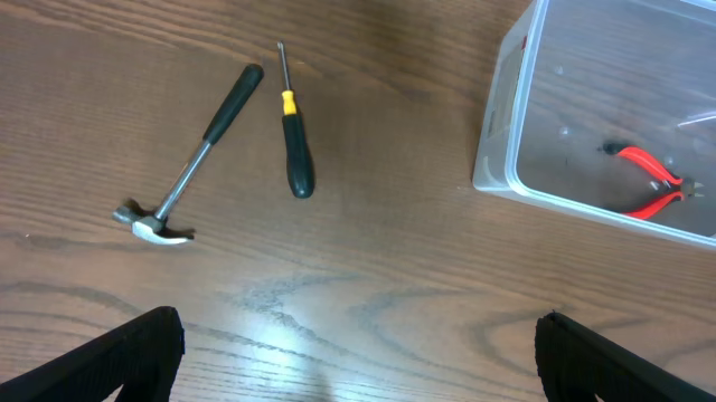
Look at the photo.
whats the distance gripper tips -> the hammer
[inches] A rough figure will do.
11 inches.
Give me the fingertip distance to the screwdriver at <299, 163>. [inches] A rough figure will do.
10 inches.
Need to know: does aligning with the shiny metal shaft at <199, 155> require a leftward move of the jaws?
Yes.
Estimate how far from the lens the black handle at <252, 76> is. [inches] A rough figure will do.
13 inches.
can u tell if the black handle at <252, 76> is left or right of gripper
Left.
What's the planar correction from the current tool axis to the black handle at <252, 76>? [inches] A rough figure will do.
Left by 4 inches, then up by 1 inch.
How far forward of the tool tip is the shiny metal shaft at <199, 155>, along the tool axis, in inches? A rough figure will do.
10 inches.
